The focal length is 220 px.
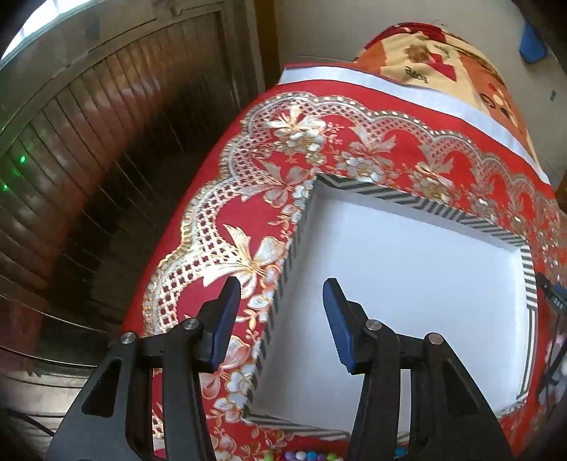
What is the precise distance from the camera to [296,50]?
520mm

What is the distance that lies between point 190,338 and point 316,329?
0.424 feet

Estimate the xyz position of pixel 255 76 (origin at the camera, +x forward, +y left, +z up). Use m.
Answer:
(0.538, 0.077, 0.472)

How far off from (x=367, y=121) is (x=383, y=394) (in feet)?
1.098

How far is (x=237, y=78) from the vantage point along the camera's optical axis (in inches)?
18.59

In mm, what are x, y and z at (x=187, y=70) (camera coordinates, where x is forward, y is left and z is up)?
(309, 181, 315)

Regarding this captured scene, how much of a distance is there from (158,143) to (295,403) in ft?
1.382

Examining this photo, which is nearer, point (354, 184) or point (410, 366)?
point (410, 366)

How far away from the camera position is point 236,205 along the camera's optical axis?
24.3cm

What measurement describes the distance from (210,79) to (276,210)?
1.270 ft

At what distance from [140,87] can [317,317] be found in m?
0.392

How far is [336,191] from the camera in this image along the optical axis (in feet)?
0.734

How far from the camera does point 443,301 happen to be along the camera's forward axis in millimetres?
170

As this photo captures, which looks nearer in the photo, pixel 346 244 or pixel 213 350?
pixel 213 350

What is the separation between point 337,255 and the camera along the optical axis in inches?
8.01

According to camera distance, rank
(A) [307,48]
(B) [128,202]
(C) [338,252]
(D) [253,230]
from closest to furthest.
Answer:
(C) [338,252] < (D) [253,230] < (B) [128,202] < (A) [307,48]

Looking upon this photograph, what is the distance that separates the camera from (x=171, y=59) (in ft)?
0.847

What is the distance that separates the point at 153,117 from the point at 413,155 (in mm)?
420

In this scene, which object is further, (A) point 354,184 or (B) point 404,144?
(B) point 404,144

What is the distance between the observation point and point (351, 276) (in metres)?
0.192

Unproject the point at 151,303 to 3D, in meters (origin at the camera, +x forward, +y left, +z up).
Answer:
(0.190, 0.134, -0.073)

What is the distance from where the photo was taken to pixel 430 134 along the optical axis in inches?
10.25

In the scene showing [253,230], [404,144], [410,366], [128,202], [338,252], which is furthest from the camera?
[128,202]
